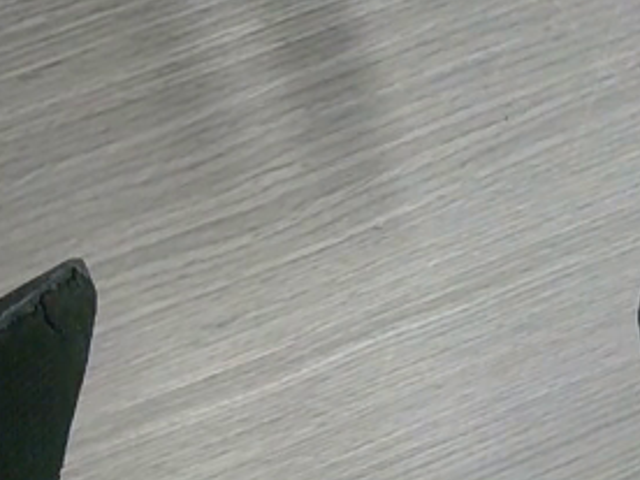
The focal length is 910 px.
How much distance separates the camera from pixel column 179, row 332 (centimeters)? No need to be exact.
28 centimeters.
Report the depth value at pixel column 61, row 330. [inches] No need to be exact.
Close to 5 inches.
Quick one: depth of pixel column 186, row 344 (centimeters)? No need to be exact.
28 centimeters or so.
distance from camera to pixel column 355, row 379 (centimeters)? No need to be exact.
29 centimeters, roughly.
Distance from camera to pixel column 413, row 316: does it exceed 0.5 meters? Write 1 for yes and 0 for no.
0
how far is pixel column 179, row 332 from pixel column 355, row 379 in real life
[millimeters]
It comes to 57 millimeters.
